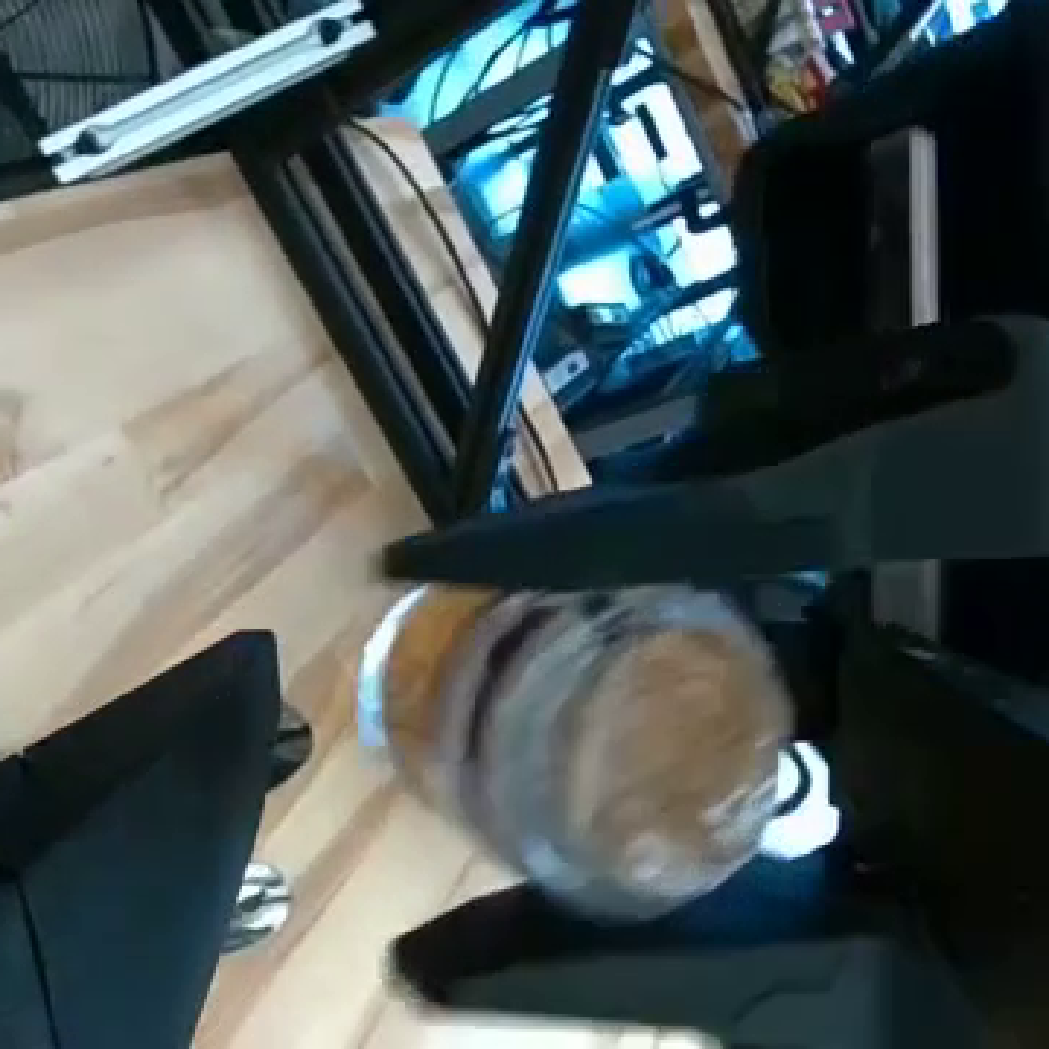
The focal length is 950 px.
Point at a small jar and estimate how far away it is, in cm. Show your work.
Location: (572, 712)
Endpoints: (573, 904), (576, 595)
Size in the image = sqrt((576 - 573)^2 + (904 - 595)^2) = 309 px
Real size ≈ 3.3 cm
Distance from the camera = focal length * real size / size in the image = 950 * 3.3 / 309 = 10.1 cm
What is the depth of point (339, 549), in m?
0.475
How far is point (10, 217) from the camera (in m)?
0.374
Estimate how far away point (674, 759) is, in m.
0.101
